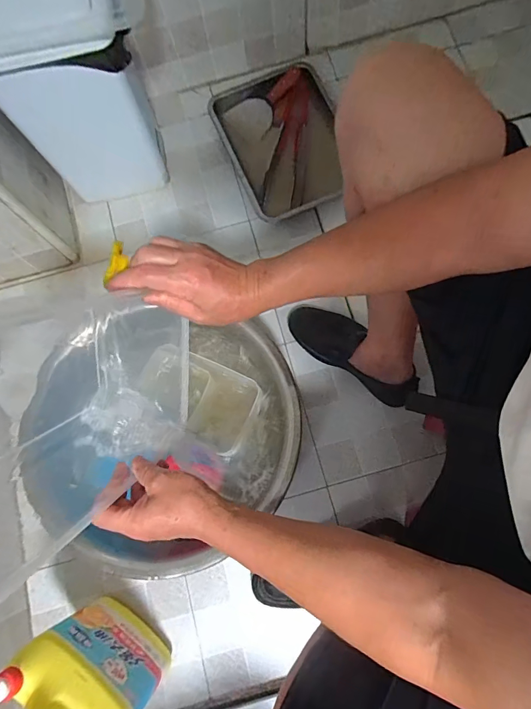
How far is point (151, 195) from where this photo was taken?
0.95 m

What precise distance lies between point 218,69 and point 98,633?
115.6 cm

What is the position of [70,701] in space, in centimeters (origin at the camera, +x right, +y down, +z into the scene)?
(-24.2, 44.0, 46.2)

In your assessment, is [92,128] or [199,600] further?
[92,128]

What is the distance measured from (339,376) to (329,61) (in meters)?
0.76

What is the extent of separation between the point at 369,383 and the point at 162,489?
45.8 cm

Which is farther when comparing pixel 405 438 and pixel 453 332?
pixel 405 438

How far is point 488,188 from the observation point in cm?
33.2

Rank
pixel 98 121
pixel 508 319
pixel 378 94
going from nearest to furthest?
pixel 378 94, pixel 508 319, pixel 98 121

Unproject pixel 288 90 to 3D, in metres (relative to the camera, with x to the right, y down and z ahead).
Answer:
(0.062, -0.592, 0.961)

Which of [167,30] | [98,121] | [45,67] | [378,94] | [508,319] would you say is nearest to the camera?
[378,94]

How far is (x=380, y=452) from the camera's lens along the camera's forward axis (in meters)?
0.73

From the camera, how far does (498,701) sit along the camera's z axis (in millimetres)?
220

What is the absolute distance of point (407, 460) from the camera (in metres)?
0.72

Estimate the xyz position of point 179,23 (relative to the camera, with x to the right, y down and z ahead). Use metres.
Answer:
(-0.166, -0.659, 0.877)

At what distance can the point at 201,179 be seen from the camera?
950mm

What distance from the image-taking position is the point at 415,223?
37.6 cm

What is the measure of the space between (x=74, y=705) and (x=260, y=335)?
1.831ft

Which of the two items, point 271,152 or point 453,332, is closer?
point 453,332

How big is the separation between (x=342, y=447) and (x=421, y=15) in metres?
1.04

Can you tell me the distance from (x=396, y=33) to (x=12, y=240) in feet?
3.29

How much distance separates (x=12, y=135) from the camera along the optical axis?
0.76m

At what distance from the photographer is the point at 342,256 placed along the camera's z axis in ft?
1.33
